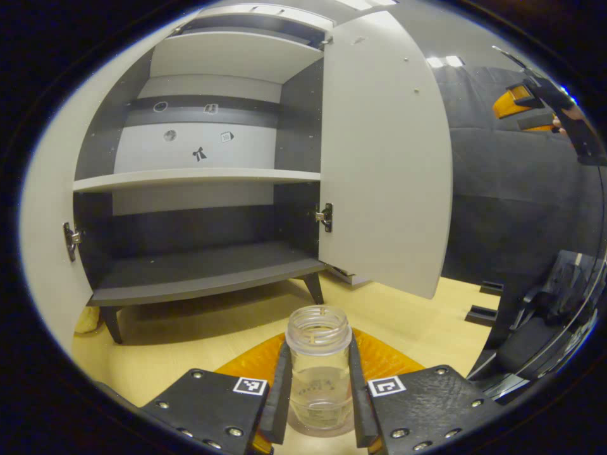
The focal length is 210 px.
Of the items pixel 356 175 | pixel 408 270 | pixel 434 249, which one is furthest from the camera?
pixel 356 175

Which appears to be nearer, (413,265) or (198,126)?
(413,265)

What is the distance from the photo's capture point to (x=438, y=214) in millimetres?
225

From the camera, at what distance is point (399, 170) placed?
0.265 metres

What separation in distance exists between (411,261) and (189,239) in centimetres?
55.8

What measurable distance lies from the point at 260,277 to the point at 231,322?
0.148 metres

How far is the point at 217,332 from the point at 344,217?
374mm

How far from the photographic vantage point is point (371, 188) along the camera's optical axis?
31.4 cm

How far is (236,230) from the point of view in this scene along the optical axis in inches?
23.24

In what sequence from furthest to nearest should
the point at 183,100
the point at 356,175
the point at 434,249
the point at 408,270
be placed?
the point at 183,100 > the point at 356,175 > the point at 408,270 > the point at 434,249

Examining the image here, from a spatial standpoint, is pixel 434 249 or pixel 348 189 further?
pixel 348 189

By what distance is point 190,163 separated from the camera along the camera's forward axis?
0.490 metres

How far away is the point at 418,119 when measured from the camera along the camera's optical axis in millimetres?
216

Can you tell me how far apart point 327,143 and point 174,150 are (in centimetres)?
42.7

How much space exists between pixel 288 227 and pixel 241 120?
0.413m

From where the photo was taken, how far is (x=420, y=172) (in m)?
0.237

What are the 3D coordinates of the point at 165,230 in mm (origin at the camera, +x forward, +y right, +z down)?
(484, -397, 9)

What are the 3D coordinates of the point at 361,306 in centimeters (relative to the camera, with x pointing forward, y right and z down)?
(45.5, 14.3, 22.5)

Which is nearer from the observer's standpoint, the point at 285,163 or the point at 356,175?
the point at 356,175

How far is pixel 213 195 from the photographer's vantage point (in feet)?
1.751

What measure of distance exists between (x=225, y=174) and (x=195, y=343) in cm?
36.6

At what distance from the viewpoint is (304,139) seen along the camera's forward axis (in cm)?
47.5

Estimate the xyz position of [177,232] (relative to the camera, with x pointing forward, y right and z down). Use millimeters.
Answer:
(504, -363, 16)
